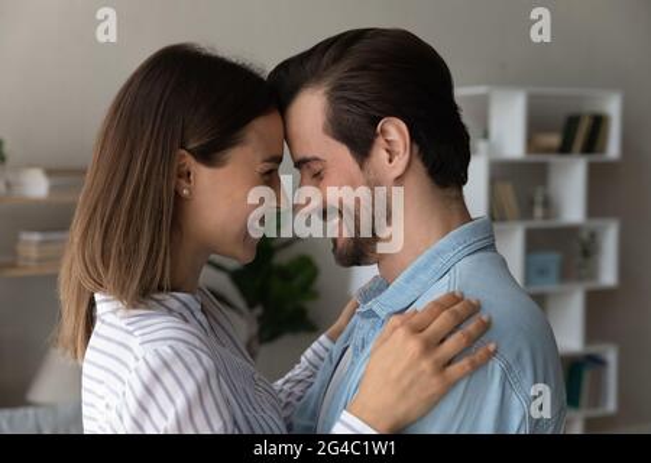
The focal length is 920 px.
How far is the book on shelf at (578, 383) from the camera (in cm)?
295.5
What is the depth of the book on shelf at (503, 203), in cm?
272.3
